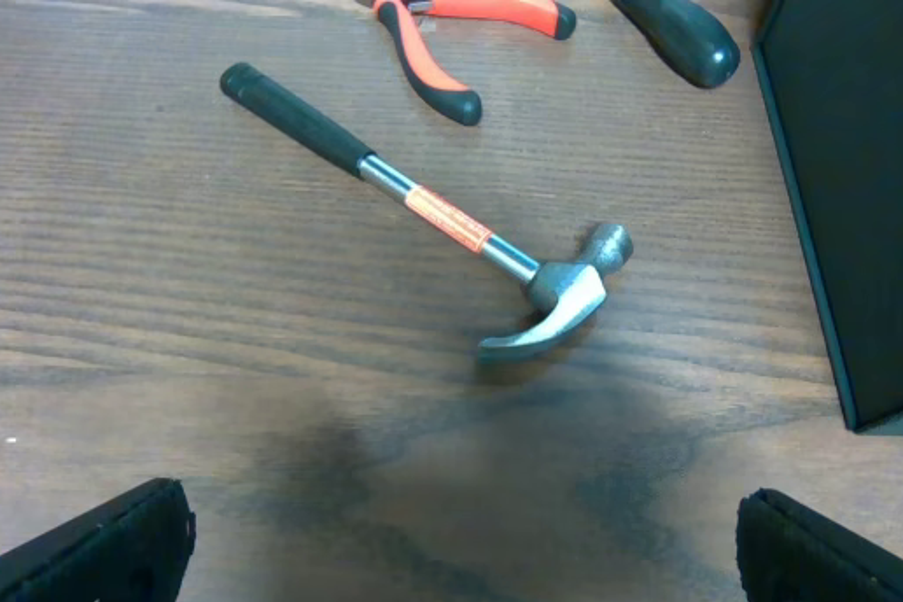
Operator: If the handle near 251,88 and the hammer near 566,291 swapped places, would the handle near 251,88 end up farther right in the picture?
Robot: yes
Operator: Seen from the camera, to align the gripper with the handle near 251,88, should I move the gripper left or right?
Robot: left
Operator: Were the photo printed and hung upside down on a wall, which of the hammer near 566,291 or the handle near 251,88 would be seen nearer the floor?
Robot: the handle
